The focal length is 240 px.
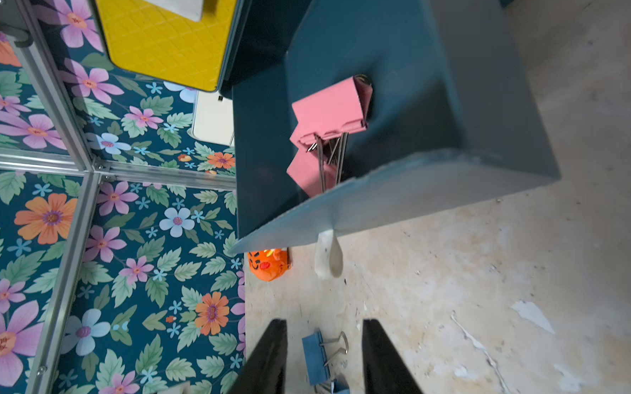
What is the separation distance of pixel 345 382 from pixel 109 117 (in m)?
0.68

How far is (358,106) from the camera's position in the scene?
13.1 centimetres

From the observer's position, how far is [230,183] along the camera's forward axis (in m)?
0.85

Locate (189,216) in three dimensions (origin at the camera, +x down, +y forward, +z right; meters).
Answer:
(0.058, 0.774, -0.404)

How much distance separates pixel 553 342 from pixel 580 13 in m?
0.17

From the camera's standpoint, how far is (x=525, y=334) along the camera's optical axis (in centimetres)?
13.4

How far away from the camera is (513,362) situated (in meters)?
0.14

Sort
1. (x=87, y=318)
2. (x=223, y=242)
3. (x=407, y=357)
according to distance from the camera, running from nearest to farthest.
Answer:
(x=407, y=357) < (x=87, y=318) < (x=223, y=242)

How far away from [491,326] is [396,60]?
0.531 ft

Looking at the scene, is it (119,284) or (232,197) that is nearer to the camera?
(119,284)

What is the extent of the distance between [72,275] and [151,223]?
0.20 meters

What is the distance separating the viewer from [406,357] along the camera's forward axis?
0.20 meters

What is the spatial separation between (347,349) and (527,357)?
0.17m

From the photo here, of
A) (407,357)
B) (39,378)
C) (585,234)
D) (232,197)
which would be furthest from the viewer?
(232,197)

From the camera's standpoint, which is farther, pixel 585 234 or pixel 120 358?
pixel 120 358

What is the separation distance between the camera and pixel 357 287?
0.846ft

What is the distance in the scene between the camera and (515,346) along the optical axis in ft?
0.45

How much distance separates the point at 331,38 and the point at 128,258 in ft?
2.49

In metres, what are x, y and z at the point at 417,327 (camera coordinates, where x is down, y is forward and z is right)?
(0.099, 0.193, 0.083)

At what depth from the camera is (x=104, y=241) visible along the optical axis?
0.65m

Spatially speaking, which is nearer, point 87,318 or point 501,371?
point 501,371

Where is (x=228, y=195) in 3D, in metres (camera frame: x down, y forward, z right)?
(-0.007, 0.865, -0.313)

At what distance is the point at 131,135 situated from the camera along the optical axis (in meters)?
0.60
